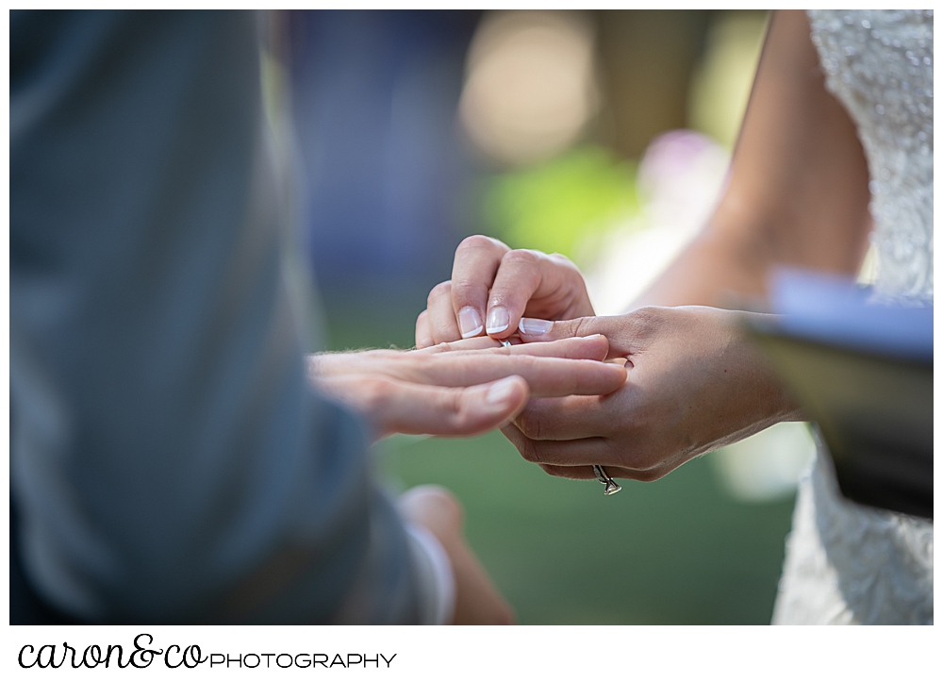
**Between the blue book at x=859, y=382 and the white lace dress at x=900, y=171, which is nearer the lens?**
The blue book.

